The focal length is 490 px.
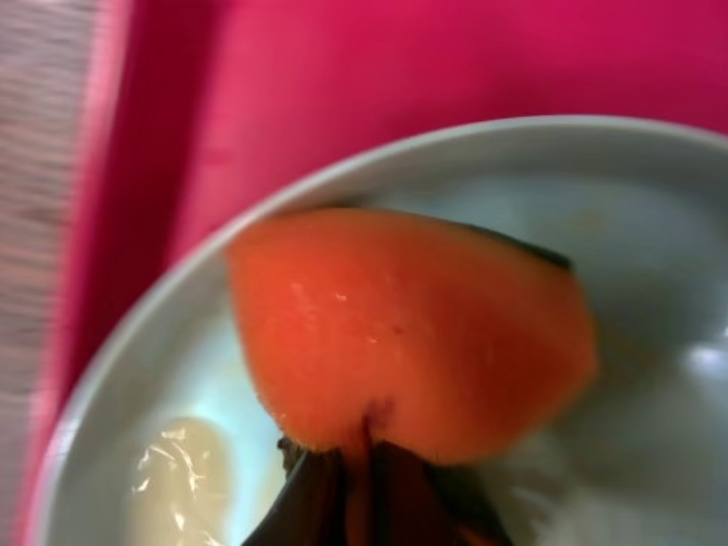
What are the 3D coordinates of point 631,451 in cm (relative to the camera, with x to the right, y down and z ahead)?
(5.8, 3.9, 10.7)

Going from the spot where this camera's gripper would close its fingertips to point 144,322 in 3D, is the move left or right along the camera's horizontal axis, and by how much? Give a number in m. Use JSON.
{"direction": "left", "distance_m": 0.041}

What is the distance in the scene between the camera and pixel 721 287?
3.84 inches

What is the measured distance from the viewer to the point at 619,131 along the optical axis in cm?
8.7

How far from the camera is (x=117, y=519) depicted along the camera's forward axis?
0.104m

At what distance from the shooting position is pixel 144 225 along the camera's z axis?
0.095m

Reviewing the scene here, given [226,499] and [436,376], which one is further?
[226,499]

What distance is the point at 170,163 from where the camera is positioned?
95mm

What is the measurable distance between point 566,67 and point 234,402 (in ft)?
0.308

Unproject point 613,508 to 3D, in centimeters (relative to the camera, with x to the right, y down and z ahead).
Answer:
(5.6, 5.3, 10.9)

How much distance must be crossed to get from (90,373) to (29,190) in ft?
0.128

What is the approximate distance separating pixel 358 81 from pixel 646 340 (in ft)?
0.257

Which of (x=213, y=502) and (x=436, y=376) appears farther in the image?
(x=213, y=502)

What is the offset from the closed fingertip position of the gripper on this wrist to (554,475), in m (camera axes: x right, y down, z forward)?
(0.043, 0.011, 0.012)

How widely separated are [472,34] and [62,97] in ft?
0.264

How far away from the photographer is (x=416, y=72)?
0.311ft

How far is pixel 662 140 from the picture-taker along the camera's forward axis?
88 millimetres

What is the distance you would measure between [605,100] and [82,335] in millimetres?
113

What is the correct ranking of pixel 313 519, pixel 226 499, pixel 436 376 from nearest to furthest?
pixel 313 519, pixel 436 376, pixel 226 499

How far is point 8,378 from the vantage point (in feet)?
0.347

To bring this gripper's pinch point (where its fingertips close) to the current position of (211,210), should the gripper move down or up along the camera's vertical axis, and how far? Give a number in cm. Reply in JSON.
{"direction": "up", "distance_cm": 4.6}

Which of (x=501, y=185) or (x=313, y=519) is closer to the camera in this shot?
(x=313, y=519)

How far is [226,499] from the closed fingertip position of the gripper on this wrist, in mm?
33

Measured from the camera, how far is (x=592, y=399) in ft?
0.341

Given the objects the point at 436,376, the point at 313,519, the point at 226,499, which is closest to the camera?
the point at 313,519

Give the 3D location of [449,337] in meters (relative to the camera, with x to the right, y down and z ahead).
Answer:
(0.015, 0.011, 0.085)
